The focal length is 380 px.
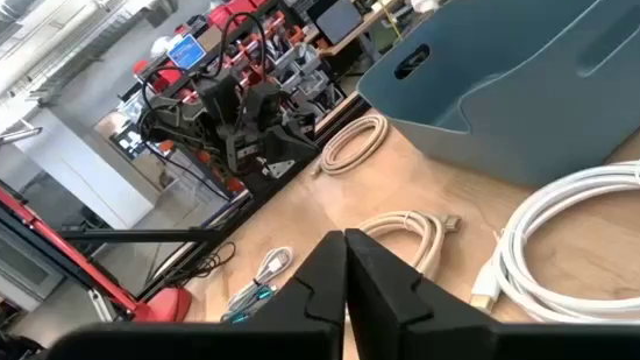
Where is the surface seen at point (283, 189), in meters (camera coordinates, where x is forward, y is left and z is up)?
(0.750, 0.074, -0.019)

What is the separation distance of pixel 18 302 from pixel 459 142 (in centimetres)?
641.1

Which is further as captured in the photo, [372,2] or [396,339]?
[372,2]

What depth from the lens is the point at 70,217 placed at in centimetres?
494.3

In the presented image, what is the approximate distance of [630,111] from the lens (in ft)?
0.929

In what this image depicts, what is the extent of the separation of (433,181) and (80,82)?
5337mm

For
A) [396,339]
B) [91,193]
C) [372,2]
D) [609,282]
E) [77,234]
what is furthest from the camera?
[91,193]

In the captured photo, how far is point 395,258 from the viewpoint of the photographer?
0.279 ft

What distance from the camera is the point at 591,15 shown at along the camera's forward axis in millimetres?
243

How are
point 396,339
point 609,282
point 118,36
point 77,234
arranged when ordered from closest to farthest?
1. point 396,339
2. point 609,282
3. point 77,234
4. point 118,36

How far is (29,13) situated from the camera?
3578 mm

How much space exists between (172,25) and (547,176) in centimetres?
514.1

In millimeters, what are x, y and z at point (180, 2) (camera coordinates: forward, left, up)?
(4570, 1720, 2183)

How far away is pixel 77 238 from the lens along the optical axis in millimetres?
668

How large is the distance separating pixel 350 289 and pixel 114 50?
213.34 inches

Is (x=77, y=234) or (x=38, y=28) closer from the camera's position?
(x=77, y=234)

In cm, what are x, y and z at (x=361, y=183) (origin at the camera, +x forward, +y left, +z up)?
(54.7, -5.9, -0.5)

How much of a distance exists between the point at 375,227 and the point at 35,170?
5703mm

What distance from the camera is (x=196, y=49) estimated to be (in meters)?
2.166

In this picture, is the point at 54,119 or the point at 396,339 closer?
the point at 396,339

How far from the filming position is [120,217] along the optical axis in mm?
5120

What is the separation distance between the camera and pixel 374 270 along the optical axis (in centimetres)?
7.8

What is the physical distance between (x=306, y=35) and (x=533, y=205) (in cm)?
228.8
